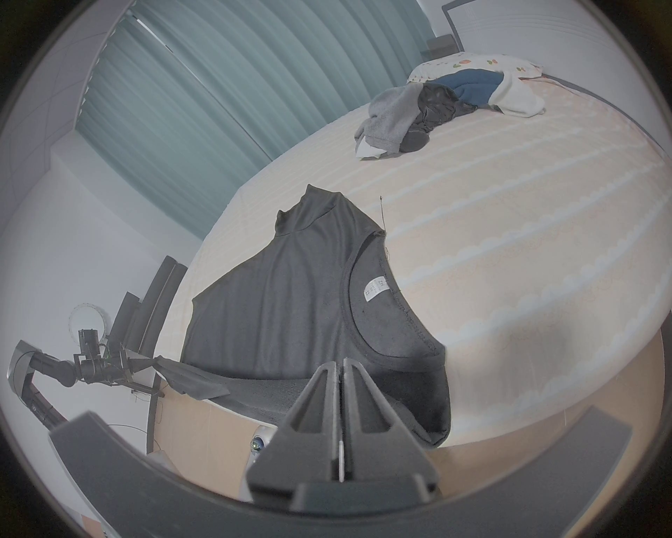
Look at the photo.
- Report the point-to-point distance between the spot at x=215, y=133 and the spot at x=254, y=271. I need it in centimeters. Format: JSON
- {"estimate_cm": 169.7}
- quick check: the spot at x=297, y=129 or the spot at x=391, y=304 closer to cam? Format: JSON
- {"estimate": "spot at x=391, y=304"}
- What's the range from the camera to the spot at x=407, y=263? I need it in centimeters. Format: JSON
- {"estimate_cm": 20.8}
